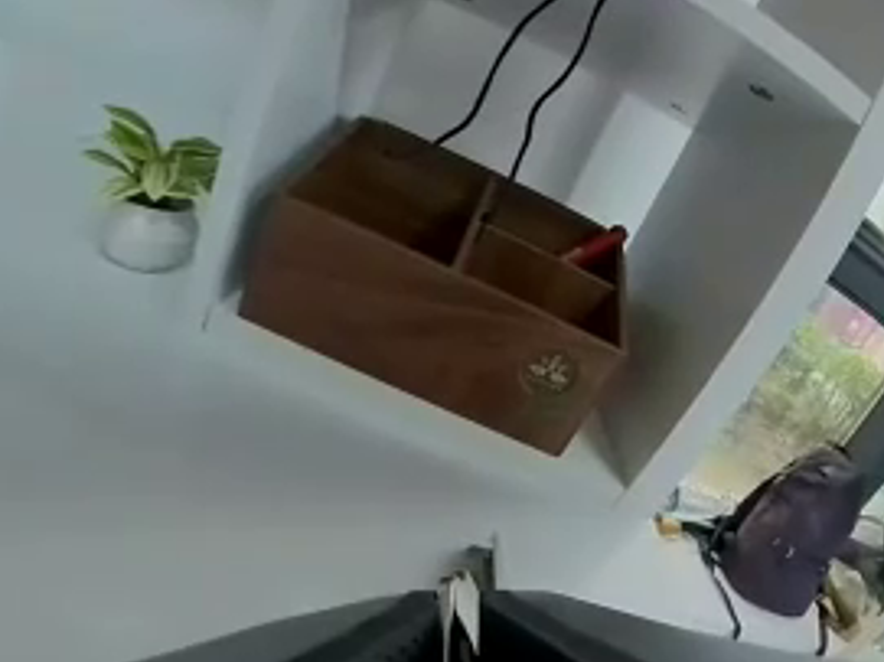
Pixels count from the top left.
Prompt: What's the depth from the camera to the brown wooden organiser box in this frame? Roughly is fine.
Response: ~229 mm

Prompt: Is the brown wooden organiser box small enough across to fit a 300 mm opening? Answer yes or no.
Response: Yes

